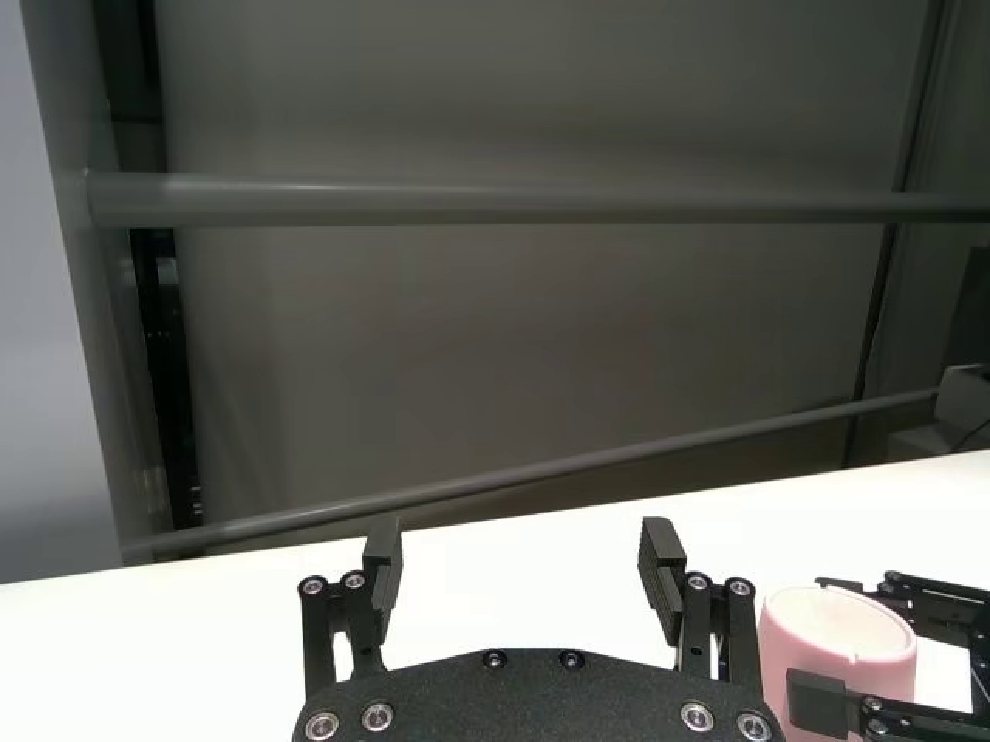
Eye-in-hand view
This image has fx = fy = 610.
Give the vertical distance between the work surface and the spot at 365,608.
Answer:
Approximately 0.143 meters.
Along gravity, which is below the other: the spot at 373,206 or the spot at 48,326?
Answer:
The spot at 48,326.
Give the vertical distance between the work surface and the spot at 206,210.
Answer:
Approximately 0.228 meters.
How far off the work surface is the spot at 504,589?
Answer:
Approximately 0.000 meters.
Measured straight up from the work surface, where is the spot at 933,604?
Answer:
Approximately 0.081 meters.
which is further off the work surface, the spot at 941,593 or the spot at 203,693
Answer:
The spot at 941,593.
